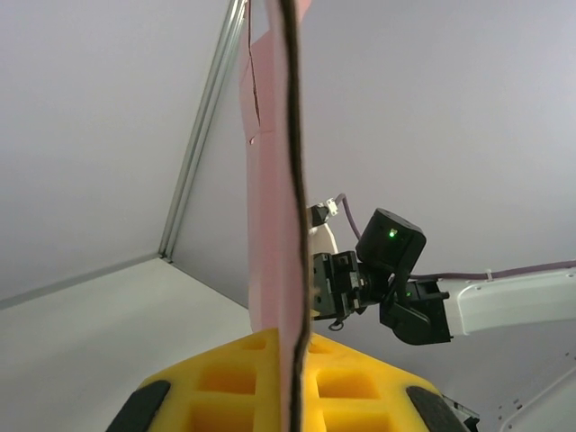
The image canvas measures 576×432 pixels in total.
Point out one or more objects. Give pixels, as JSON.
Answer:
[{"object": "card", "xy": [270, 224]}]

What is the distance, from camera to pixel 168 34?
0.69 m

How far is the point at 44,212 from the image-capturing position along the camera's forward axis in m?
0.61

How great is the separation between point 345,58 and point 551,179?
1.495 ft

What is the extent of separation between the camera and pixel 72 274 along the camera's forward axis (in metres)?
0.73

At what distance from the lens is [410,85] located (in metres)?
0.69

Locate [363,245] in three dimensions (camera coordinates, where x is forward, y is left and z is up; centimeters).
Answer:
(41.1, -9.1, -3.4)

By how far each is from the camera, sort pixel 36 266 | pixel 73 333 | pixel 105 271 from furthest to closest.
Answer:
pixel 105 271 > pixel 36 266 > pixel 73 333

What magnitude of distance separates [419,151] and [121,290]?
681 mm

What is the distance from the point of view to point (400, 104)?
27.84 inches

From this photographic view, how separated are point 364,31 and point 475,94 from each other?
24.9 centimetres

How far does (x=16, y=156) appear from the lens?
1.745ft

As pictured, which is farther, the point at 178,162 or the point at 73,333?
the point at 178,162

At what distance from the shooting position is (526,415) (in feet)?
1.38

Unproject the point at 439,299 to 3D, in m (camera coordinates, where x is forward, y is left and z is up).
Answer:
(0.405, -0.178, -0.096)

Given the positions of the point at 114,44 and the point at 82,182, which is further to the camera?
the point at 82,182

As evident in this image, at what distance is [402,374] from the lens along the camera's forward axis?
0.07m

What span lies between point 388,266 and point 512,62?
0.51m
